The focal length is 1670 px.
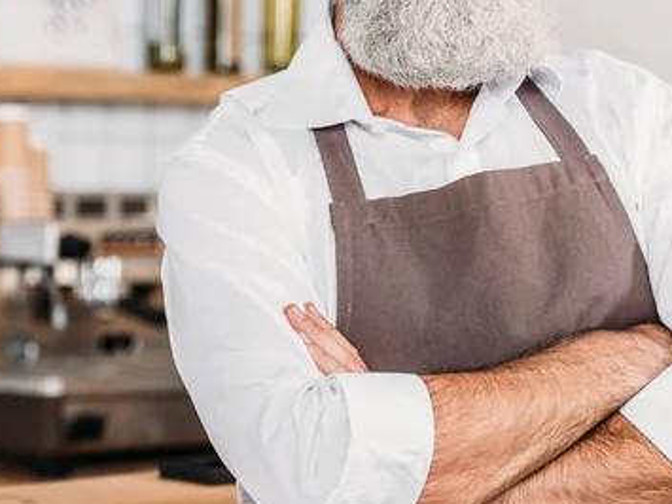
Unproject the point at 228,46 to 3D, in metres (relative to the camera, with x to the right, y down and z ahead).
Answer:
(-0.27, -0.51, 4.15)

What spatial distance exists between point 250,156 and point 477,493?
1.41 ft

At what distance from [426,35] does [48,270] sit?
6.19 feet

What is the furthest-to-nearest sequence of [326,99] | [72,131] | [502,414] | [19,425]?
1. [72,131]
2. [19,425]
3. [326,99]
4. [502,414]

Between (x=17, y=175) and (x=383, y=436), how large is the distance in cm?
236

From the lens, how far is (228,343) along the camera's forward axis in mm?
1549

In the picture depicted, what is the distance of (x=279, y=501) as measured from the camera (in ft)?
4.85

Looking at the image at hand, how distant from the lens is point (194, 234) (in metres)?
1.63

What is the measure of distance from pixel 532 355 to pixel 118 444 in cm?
199

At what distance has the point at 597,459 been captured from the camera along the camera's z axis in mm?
1554

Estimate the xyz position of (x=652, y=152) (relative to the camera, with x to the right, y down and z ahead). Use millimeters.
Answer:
(339, -107, 1788)

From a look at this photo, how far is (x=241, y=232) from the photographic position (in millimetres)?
1620

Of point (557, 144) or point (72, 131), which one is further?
point (72, 131)

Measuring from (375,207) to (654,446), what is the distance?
0.36 meters

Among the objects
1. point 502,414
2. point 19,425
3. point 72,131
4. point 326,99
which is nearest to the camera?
point 502,414

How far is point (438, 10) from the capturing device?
178 centimetres

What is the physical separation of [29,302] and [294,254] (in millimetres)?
1980

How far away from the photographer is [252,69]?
4.35 meters

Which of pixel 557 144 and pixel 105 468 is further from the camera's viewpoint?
pixel 105 468

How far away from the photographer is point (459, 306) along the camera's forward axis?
1633mm

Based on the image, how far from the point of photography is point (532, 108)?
1.82m

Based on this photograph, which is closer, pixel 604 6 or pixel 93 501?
pixel 93 501

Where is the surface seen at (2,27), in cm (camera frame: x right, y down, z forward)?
(-77, -52, 385)
